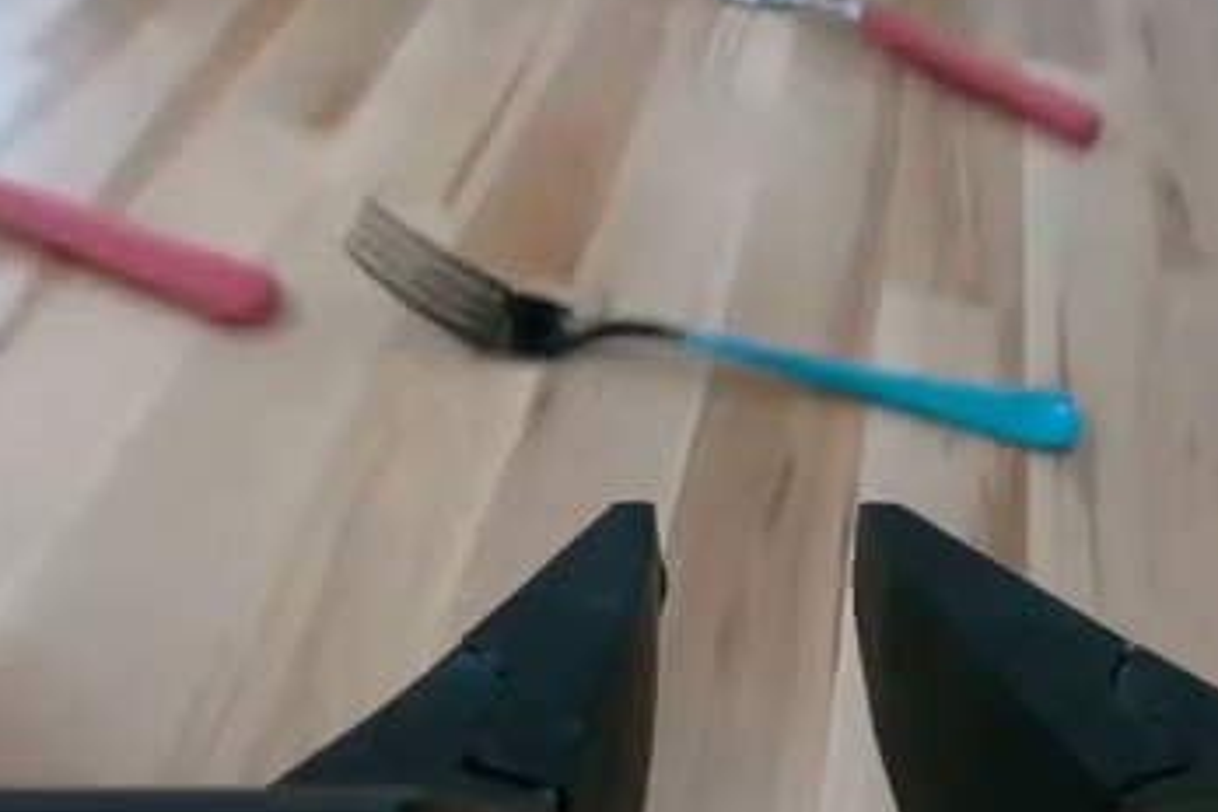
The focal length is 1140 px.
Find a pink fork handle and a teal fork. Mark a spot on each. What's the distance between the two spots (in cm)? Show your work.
Pink fork handle: at (194, 278), depth ≈ 30.3 cm
Teal fork: at (505, 320), depth ≈ 30.7 cm
Gap across the image ≈ 8.4 cm
Depth gap = 30.7 − 30.3 = 0.4 cm
Straight-line distance = √(gap across the image² + depth gap²) = √(8.4² + 0.4²) = 8.4 cm
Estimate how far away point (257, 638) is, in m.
0.243
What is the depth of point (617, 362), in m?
0.308
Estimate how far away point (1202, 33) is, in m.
0.463
